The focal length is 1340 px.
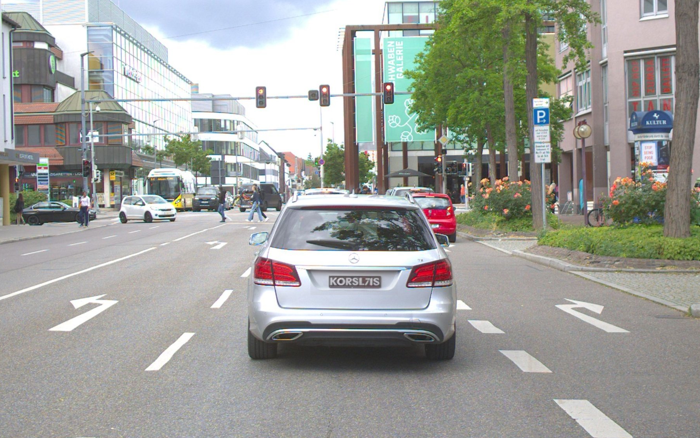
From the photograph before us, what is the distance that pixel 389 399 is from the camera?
392 inches

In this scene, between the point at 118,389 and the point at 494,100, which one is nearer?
the point at 118,389

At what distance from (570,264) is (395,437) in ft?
59.8

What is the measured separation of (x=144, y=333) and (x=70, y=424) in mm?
5494

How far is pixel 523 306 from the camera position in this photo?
18.1 m

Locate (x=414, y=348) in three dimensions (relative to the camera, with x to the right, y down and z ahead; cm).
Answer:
(52, 104, 1078)

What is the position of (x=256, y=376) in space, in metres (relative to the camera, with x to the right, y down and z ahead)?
(-0.77, 1.29, 11.09)

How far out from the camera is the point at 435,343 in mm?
10815

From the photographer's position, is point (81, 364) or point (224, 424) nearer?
point (224, 424)

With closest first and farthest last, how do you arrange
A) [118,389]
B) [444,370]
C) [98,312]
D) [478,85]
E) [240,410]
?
1. [240,410]
2. [118,389]
3. [444,370]
4. [98,312]
5. [478,85]

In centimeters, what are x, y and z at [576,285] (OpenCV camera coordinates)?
(375, 109, 2218)

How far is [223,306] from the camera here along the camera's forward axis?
17.5 meters

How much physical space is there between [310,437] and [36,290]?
12.6 meters

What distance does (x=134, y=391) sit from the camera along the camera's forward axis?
1009cm

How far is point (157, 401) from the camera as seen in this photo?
9697 mm

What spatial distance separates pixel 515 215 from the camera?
145ft

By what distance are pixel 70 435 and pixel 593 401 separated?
3.85 metres

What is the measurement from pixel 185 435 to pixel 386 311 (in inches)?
108

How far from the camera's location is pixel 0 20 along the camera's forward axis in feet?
185

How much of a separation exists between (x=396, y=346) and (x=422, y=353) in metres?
0.29

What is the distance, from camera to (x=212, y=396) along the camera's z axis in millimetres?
10055

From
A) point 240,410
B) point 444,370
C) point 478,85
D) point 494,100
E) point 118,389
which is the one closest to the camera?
point 240,410

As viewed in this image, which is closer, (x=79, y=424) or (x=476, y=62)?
(x=79, y=424)
